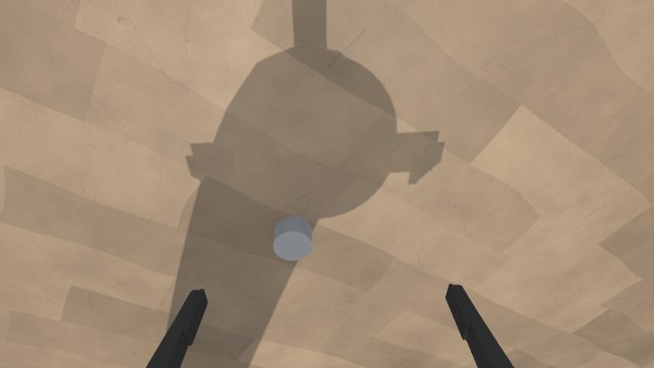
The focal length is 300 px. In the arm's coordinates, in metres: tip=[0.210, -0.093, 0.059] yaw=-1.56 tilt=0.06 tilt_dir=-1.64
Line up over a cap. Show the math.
Cap: at (292, 238)
Where the gripper would land: (318, 199)
Gap right in the picture ≈ -0.016 m
Gap up in the picture ≈ -0.018 m
Picture right, in the arm's axes = (cos(yaw), sin(yaw)) = (cos(-1.56), sin(-1.56)) = (0.011, -1.000)
Picture up, in the arm's axes = (-sin(yaw), cos(yaw)) = (1.000, 0.011)
Move = gap right * picture right + gap up * picture up = -0.016 * (0.011, -1.000) + (-0.018) * (1.000, 0.011) = (-0.018, 0.016) m
Goal = tip + move = (0.210, -0.093) + (-0.018, 0.016) = (0.192, -0.077) m
Length of the move = sqrt((-0.018)^2 + 0.016^2) = 0.024 m
Lined up already (within 0.02 m)? 0.024 >= 0.02, so no
